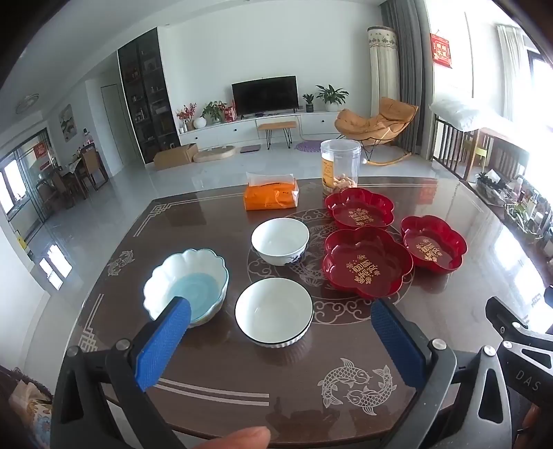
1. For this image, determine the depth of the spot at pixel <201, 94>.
about 238.2 centimeters
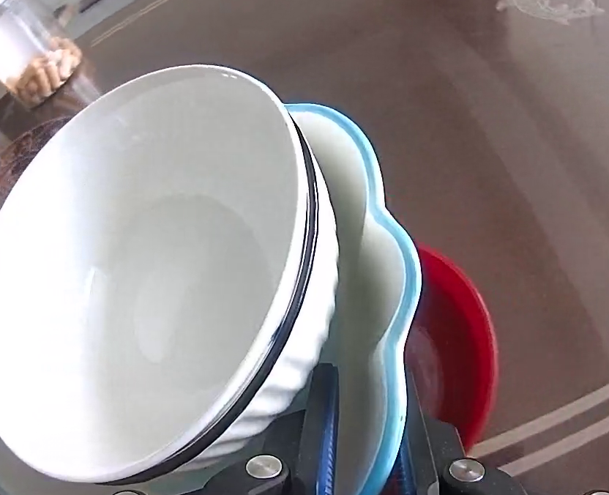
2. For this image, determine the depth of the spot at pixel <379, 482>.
about 8.1 centimeters
